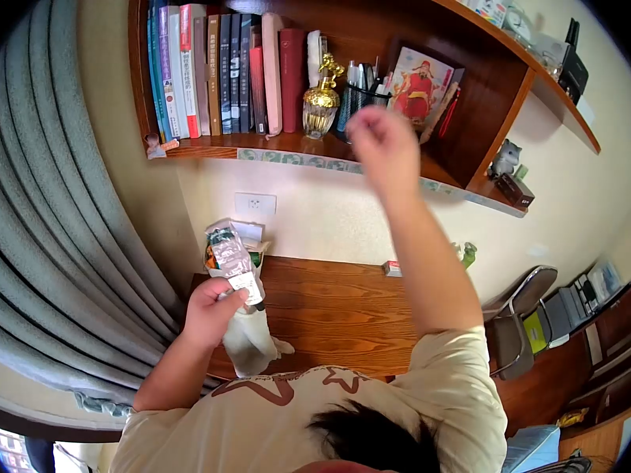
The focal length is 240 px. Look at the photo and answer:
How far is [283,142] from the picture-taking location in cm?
39.9

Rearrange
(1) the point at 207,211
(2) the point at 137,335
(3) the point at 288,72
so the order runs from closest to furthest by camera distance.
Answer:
(3) the point at 288,72, (2) the point at 137,335, (1) the point at 207,211

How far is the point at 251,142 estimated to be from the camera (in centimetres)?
38.9

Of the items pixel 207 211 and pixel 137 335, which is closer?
pixel 137 335

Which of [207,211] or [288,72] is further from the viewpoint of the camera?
[207,211]

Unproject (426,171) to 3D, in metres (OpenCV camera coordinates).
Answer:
(0.259, -0.155, 0.509)

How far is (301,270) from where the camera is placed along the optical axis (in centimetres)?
90.1

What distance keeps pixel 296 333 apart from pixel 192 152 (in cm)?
61.4

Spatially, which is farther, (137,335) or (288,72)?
(137,335)

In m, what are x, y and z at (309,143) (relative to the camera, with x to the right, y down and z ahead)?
(-0.011, -0.163, 0.401)

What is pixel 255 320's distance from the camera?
0.353m

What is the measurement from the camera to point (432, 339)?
0.927ft

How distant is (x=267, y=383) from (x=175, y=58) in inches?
19.91

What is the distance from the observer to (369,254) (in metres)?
0.872

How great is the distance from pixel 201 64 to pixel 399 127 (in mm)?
290

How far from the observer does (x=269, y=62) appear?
0.934ft

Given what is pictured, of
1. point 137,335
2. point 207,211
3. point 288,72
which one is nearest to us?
point 288,72

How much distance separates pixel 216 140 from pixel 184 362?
0.353m

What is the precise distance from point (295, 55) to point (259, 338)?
1.525 feet

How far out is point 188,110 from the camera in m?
0.308

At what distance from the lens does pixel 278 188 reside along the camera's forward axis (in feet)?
2.183

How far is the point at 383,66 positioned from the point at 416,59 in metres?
0.073

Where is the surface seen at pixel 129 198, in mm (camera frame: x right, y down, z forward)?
(-496, -112, 500)
